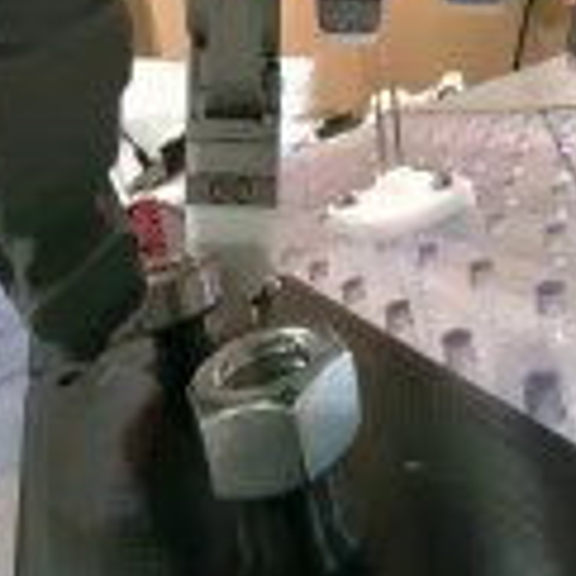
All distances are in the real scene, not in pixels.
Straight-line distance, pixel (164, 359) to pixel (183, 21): 97.9 in.
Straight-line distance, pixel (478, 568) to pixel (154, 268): 3.6 in.
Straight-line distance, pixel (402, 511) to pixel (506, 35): 133.9 in.
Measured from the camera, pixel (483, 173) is 9.4 in away.
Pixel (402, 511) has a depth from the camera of 3.1 in.
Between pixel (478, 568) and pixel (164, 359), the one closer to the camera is pixel (478, 568).
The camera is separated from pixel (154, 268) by 5.5 in.
